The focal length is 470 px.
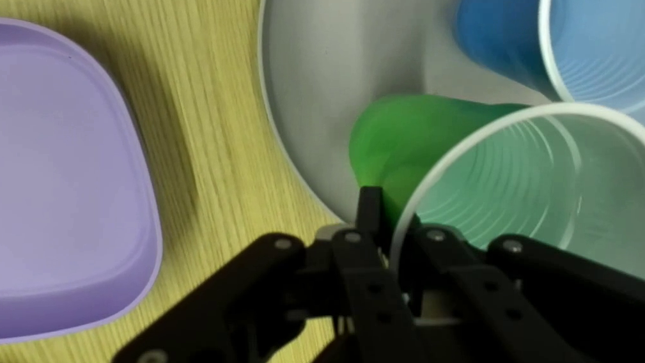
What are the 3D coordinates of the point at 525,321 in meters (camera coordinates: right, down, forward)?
(0.038, 0.027, 0.092)

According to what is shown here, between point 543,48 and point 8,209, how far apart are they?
295 millimetres

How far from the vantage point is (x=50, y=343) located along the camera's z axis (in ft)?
1.008

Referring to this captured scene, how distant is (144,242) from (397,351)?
238 mm

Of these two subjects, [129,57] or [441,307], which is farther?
[129,57]

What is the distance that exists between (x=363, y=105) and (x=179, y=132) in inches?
4.28

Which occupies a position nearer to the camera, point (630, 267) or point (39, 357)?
point (630, 267)

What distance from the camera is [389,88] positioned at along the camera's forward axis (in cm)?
27.2

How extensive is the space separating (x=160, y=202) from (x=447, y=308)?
211 mm

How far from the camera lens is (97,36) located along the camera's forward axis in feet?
0.814

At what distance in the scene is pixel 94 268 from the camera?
29.2 centimetres

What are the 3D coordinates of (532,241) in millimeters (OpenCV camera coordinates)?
(56, 16, 130)

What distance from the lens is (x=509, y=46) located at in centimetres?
19.6

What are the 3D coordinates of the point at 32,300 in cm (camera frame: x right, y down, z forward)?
(-18.5, 7.6, 28.9)

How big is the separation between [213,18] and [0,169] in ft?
0.510

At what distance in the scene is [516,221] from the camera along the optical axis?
0.201 meters

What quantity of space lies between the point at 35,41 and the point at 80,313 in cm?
16.2

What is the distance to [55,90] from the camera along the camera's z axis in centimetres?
25.4

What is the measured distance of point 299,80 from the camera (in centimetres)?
26.3

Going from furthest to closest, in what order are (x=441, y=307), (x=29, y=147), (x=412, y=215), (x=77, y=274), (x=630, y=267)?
(x=77, y=274)
(x=29, y=147)
(x=630, y=267)
(x=412, y=215)
(x=441, y=307)

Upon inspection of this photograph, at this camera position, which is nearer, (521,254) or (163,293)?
(521,254)

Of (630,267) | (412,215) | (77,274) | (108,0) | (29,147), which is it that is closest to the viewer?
(412,215)

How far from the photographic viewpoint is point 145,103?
262 mm
